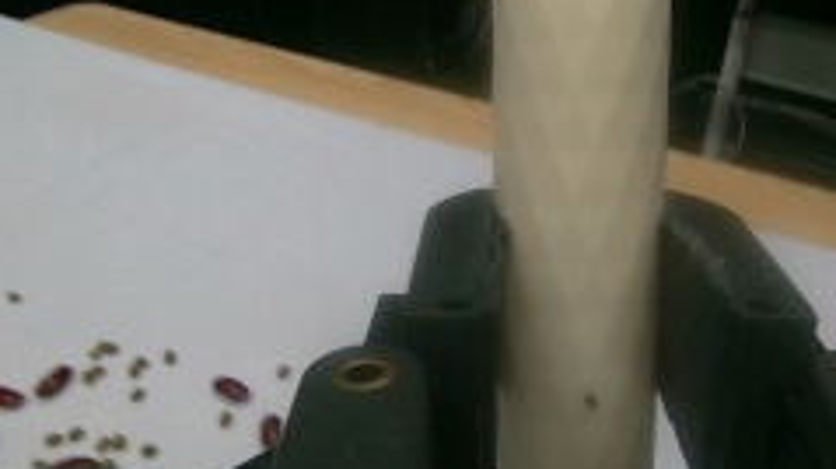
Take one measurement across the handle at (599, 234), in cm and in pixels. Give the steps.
Real span: about 1.8 cm
Edges: (512, 234), (655, 234)
Span in pixels = 655 - 512 = 143 px
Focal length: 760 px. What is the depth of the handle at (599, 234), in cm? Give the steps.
Depth = focal length * real span / span in pixels = 760 * 1.8 / 143 = 9.6 cm
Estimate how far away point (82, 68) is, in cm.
53.0
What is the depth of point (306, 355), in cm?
31.6
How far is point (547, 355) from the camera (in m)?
0.09
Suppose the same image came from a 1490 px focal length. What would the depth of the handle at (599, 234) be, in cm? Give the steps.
Depth = focal length * real span / span in pixels = 1490 * 1.8 / 143 = 18.8 cm
